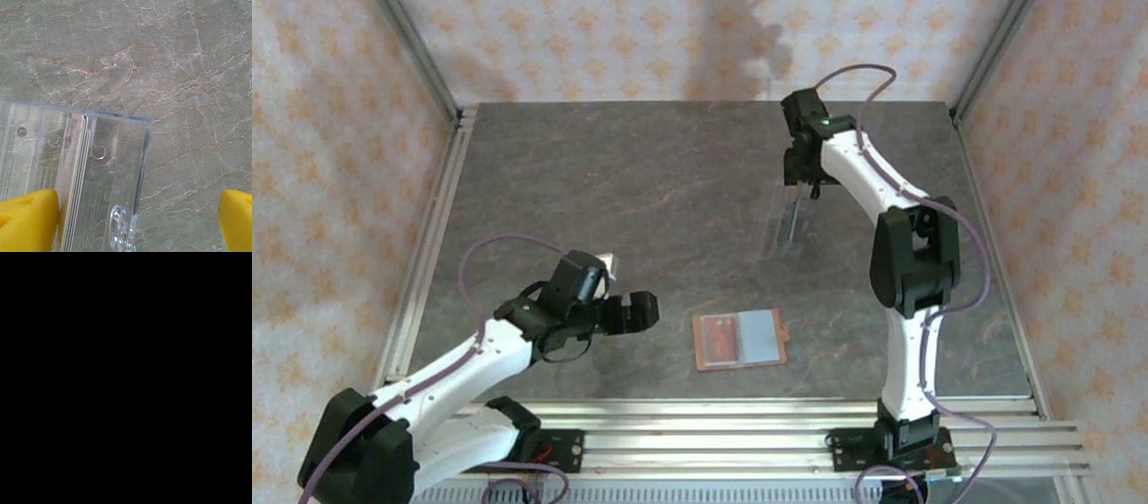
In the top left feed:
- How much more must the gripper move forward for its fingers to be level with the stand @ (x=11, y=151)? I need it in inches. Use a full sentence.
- Only counting the approach direction, the stand @ (x=11, y=151) is forward of the fingertip plane by 2.8 inches.
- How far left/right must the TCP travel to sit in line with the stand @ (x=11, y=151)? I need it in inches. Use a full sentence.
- Seen from the wrist camera, the stand @ (x=11, y=151) is offset from the fingertips by 3.7 inches to the left.
